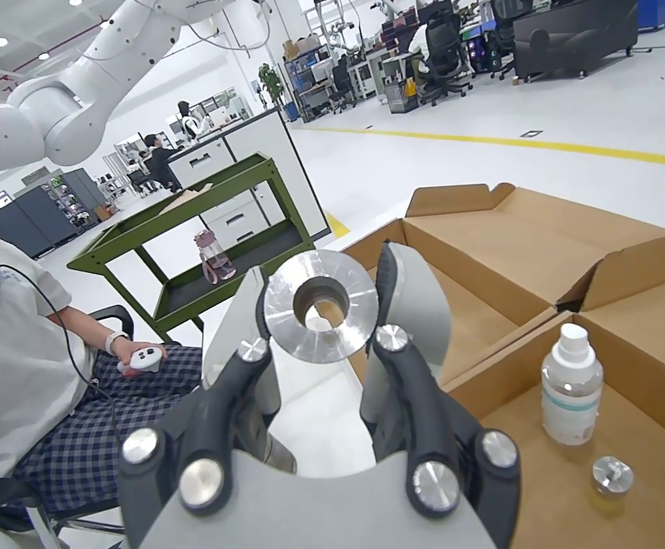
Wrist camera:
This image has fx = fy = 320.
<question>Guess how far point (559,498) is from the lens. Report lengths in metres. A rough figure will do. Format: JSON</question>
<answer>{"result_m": 0.24}</answer>
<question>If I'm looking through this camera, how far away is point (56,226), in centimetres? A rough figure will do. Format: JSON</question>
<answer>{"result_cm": 460}</answer>
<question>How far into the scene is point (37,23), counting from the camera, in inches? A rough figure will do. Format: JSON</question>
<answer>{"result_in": 171}</answer>
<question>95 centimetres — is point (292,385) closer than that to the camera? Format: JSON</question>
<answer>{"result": true}</answer>
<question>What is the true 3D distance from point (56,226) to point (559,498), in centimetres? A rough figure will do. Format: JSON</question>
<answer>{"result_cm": 629}</answer>
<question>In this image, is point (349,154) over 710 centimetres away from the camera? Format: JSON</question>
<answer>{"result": false}</answer>
